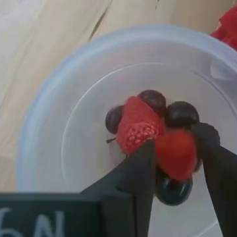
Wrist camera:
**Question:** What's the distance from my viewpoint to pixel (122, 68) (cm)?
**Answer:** 17.0 centimeters.

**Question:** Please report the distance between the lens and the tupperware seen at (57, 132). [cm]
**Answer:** 17.2 centimeters.

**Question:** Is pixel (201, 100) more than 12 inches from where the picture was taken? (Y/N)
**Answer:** N.

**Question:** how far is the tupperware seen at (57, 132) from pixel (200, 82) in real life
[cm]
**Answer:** 11.8 centimeters.

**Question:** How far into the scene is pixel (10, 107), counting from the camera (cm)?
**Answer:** 18.0 centimeters.

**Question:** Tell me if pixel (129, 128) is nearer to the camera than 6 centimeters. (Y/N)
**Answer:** N.

